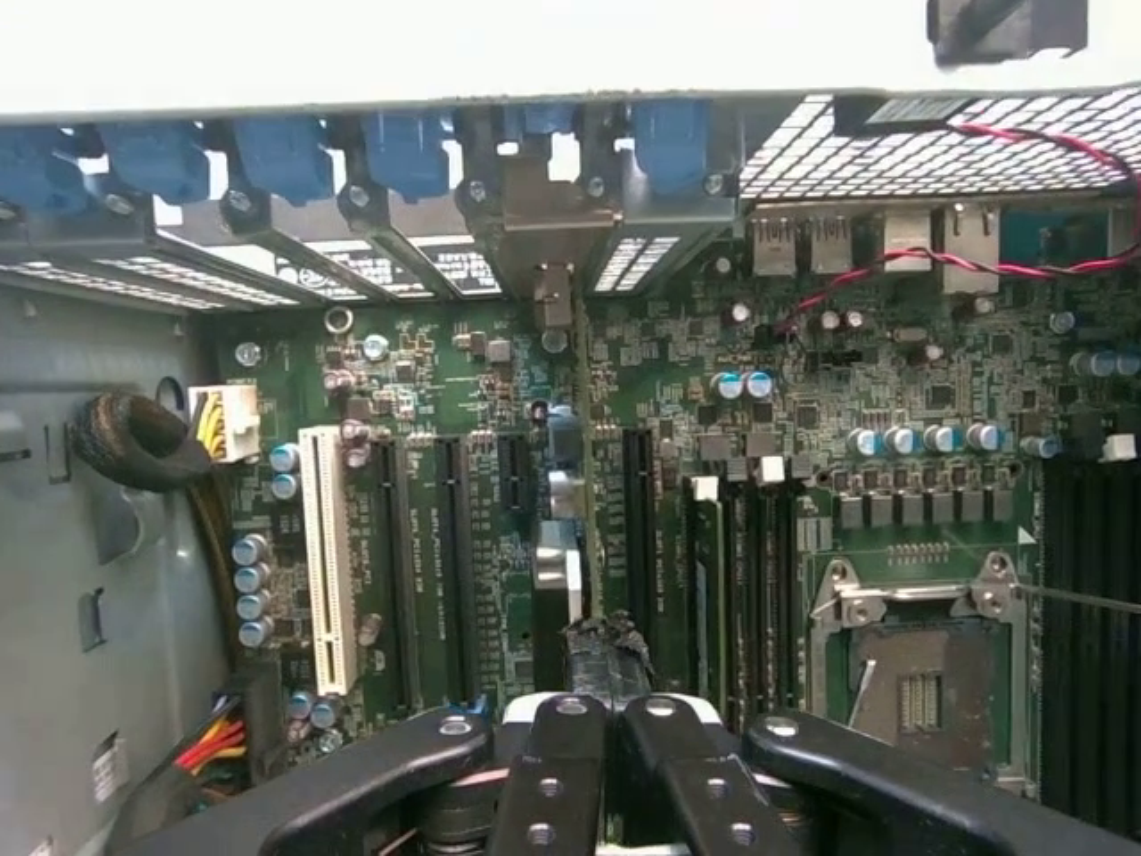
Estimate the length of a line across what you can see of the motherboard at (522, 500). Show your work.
True size ≈ 27.4 cm
Edges: (233, 487), (1042, 525)
Size in the image = √((1042 − 233)² + (525 − 487)²) = 810 px
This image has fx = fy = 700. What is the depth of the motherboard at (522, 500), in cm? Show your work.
Depth = focal length × true size ÷ size in the image = 700 × 27.4 ÷ 810 = 23.7 cm
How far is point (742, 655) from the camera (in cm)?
23.7
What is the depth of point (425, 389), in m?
0.231
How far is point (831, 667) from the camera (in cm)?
24.0
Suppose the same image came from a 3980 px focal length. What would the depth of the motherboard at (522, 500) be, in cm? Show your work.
Depth = focal length × true size ÷ size in the image = 3980 × 27.4 ÷ 810 = 134.6 cm
